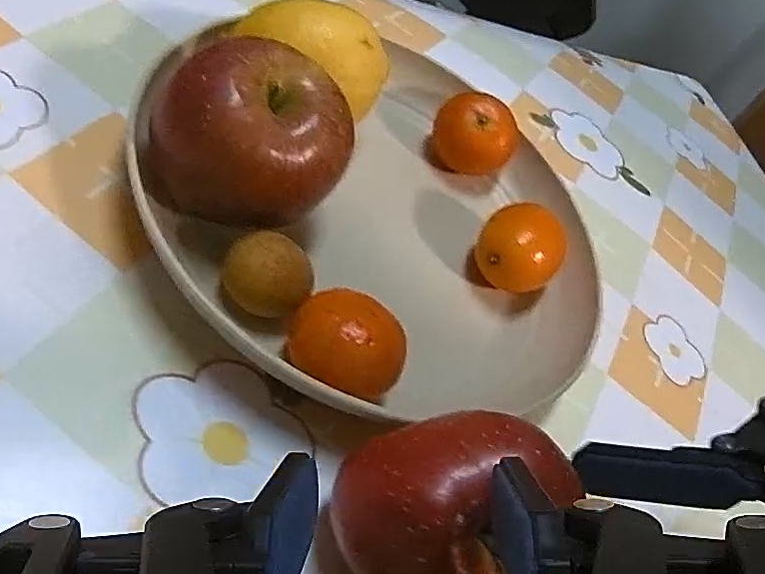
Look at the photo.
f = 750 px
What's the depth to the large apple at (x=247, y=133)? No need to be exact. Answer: roughly 21 centimetres
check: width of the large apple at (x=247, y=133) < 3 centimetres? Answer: no
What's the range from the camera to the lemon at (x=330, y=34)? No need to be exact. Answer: roughly 26 centimetres
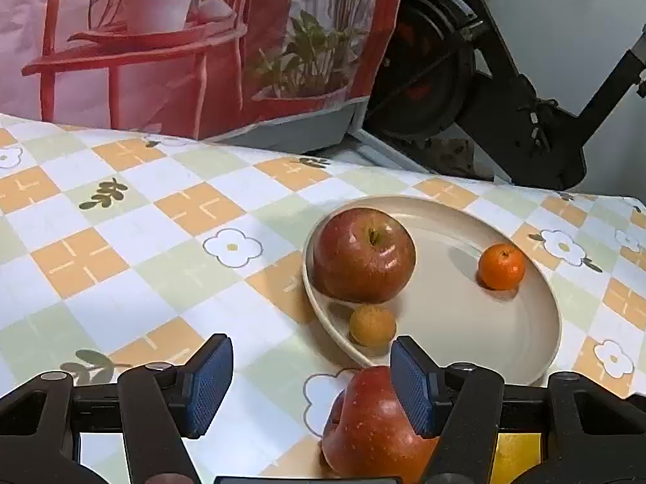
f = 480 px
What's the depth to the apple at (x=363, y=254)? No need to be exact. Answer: roughly 29 centimetres
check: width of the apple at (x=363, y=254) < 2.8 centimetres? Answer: no
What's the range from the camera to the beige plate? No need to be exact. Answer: roughly 33 centimetres
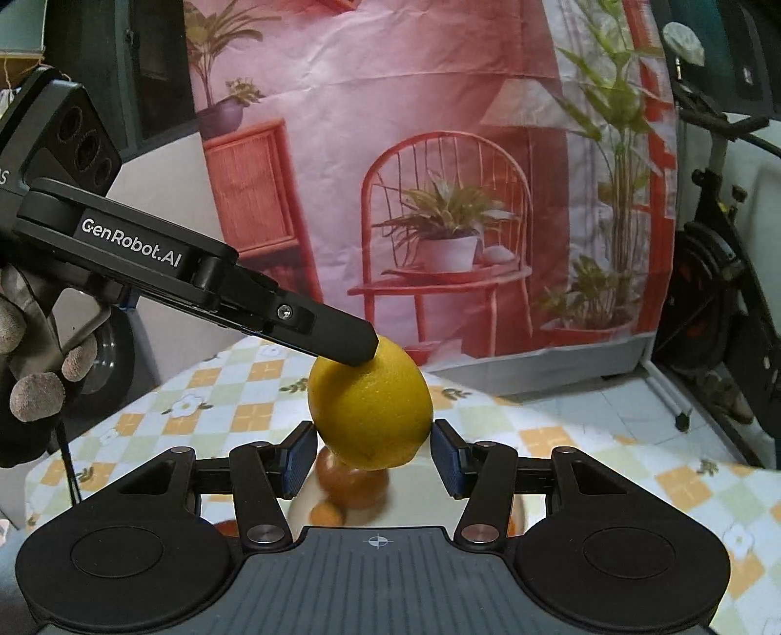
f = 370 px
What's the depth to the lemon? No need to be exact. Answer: roughly 13 centimetres
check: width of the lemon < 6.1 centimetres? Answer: yes
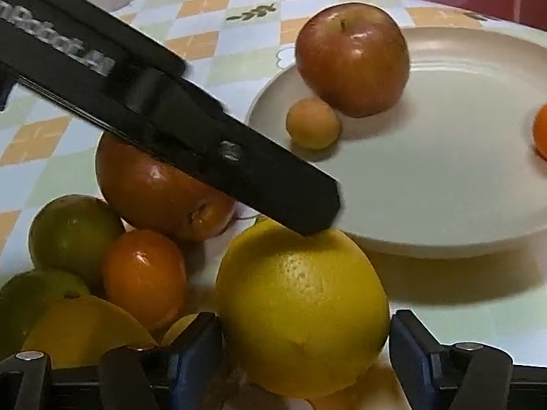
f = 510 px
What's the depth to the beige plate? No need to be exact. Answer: roughly 24 centimetres
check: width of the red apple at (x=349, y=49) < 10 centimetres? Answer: yes
